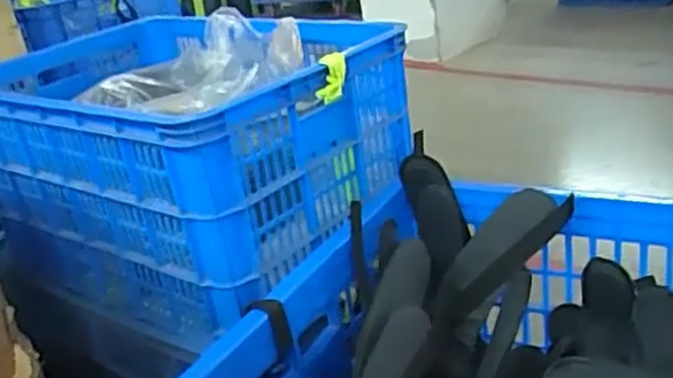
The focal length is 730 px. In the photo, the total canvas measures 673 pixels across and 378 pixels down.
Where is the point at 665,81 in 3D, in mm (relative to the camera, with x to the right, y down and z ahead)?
(1033, -339, 2245)

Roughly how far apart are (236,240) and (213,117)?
0.15m

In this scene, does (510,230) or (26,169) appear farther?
(26,169)

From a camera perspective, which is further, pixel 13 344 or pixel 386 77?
pixel 386 77

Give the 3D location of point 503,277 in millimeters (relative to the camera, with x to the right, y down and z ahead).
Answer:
(205, 108, 888)

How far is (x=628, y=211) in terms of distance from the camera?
0.83 m

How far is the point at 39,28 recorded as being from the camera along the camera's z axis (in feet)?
5.33

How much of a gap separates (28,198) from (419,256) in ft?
1.89

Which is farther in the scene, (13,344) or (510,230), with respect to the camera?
(510,230)

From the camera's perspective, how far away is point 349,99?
90.2cm

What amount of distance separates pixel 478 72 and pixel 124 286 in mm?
1913

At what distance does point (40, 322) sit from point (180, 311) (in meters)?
0.30

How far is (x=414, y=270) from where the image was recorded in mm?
859

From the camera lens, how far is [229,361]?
0.70 meters

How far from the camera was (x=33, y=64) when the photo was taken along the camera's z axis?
1199 mm

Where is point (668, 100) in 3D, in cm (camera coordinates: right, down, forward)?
(102.0, -27.1, 219.5)

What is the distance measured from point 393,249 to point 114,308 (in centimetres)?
42.0

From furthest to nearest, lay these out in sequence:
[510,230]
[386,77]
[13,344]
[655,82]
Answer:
[655,82], [386,77], [510,230], [13,344]

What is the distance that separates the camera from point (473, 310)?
0.91 metres

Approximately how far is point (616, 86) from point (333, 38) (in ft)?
5.19

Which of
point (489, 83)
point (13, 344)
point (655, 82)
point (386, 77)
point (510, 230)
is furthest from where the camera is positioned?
point (489, 83)

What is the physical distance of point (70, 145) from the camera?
3.011 feet

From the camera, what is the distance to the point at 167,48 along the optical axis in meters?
1.31
